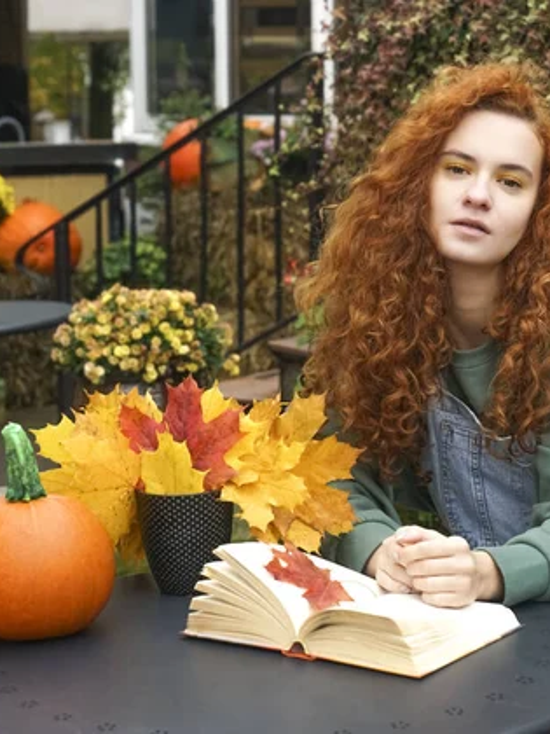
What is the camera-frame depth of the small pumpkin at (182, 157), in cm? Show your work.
Edges: (180, 122), (187, 185)
True size parallel to the image plane ≈ 33.7 cm
Size in the image = √((187 − 180)² + (185 − 122)²) = 63 px
Focal length ≈ 1520 px
Depth = focal length × true size / size in the image = 1520 × 33.7 / 63 = 813.1 cm
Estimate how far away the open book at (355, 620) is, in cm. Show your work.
Edges: (201, 571), (515, 630)
True size parallel to the image plane ≈ 35.8 cm
Size in the image = √((515 − 201)² + (630 − 571)²) = 319 px
Depth = focal length × true size / size in the image = 1520 × 35.8 / 319 = 170.6 cm
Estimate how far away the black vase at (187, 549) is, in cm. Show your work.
Edges: (182, 495), (182, 597)
True size parallel to the image plane ≈ 12.7 cm
Size in the image = 597 − 495 = 102 px
Depth = focal length × true size / size in the image = 1520 × 12.7 / 102 = 189.3 cm
